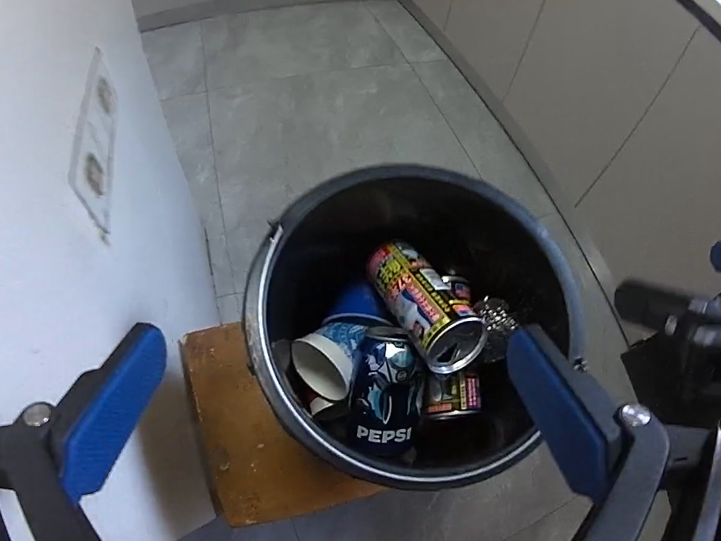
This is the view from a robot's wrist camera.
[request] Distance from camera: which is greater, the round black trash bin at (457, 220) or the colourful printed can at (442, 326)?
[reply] The round black trash bin lies farther out.
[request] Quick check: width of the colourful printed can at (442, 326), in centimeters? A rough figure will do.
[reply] I'd estimate 5cm.
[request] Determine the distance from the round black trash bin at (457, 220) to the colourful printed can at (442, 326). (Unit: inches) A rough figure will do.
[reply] The distance is about 4in.
